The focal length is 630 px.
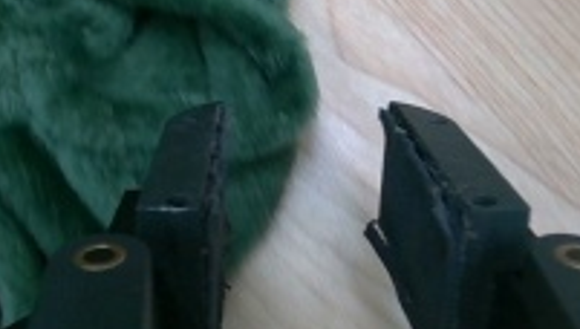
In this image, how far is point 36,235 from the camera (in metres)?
0.101

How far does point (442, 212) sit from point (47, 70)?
0.244 ft

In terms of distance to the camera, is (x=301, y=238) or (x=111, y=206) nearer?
(x=111, y=206)

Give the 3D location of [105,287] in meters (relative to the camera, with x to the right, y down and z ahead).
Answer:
(-0.019, 0.013, 0.065)

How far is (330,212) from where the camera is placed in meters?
0.135

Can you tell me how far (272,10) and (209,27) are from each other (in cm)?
1.3

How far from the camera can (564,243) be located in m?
0.074

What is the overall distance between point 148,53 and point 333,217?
0.051 meters

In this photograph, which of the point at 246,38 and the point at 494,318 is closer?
the point at 494,318

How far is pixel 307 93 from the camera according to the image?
124 mm

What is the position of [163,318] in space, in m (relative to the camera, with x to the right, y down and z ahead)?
(-0.015, 0.018, 0.076)

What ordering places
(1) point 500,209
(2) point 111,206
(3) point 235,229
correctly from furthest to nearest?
1. (3) point 235,229
2. (2) point 111,206
3. (1) point 500,209

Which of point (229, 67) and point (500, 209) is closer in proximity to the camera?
point (500, 209)

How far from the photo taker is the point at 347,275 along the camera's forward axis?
13.2 cm

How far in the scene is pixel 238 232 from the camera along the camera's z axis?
12.7 centimetres

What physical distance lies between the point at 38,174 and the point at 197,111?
0.099ft

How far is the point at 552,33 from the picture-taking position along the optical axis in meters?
0.143

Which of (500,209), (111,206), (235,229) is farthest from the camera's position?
(235,229)

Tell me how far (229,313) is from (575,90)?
89mm

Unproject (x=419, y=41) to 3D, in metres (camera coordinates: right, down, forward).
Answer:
(0.029, -0.028, 0.143)

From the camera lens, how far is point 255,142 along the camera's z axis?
4.50 inches

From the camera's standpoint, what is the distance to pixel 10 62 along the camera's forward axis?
11.0 cm

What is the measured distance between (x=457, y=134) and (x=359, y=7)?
0.202 feet
